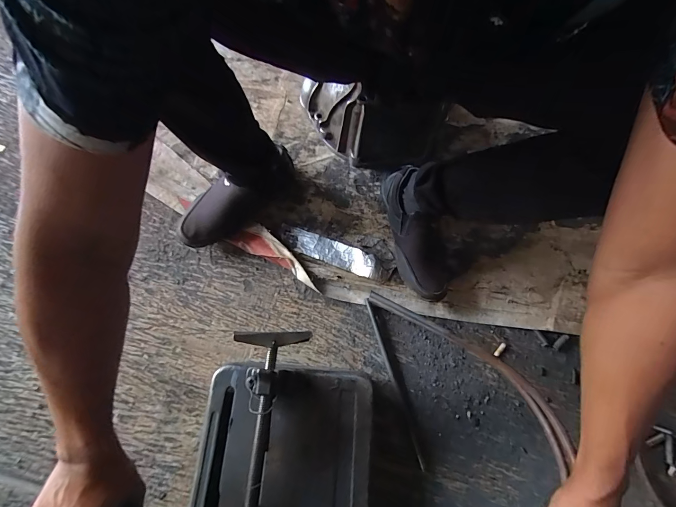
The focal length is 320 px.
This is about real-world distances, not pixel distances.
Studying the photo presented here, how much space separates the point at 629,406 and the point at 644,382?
29 millimetres

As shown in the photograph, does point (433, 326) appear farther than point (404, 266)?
No

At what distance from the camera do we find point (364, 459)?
0.464 meters

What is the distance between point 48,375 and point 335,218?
0.492 meters

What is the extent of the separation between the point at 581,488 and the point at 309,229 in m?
0.537

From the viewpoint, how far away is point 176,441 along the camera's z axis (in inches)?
20.36

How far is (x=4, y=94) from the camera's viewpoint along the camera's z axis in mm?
731

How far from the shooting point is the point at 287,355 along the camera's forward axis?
1.873ft

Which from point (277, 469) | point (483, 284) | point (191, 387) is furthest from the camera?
point (483, 284)

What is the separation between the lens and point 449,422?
547 millimetres

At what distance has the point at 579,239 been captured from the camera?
0.675 metres

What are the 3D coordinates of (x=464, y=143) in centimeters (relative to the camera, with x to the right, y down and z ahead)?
(30.7, -26.7, 76.4)

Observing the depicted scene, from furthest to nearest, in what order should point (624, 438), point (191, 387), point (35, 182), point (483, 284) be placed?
point (483, 284) > point (191, 387) > point (624, 438) > point (35, 182)

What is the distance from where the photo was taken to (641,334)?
27.4 centimetres

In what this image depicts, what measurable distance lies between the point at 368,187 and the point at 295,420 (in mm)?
471

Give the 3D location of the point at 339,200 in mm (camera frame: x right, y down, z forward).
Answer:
(4, -114, 679)

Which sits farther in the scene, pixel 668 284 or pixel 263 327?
pixel 263 327

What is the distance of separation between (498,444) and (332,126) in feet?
2.260

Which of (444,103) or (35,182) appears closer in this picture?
(35,182)

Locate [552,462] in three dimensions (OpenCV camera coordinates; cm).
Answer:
(35.8, 34.9, 52.6)

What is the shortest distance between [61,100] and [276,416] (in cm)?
44.6

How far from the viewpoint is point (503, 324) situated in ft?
1.966

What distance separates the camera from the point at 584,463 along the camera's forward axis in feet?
1.073
